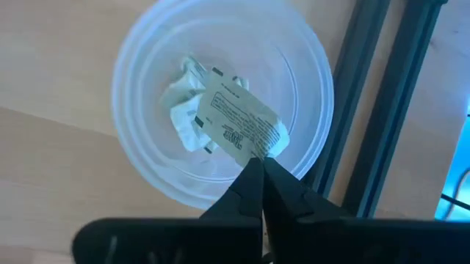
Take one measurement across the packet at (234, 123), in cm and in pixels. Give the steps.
True size: about 3.1 cm
Edge pixels: (216, 143), (257, 99)
Size in the image = sqrt((257 - 216)^2 + (143 - 99)^2) = 60 px
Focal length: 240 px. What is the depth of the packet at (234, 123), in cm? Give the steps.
Distance from the camera = focal length * true size / size in the image = 240 * 3.1 / 60 = 12.4 cm
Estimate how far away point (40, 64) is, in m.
0.167
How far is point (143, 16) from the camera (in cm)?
17.5
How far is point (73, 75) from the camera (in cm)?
17.2
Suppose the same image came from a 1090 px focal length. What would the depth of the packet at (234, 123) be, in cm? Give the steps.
Distance from the camera = focal length * true size / size in the image = 1090 * 3.1 / 60 = 56.3 cm
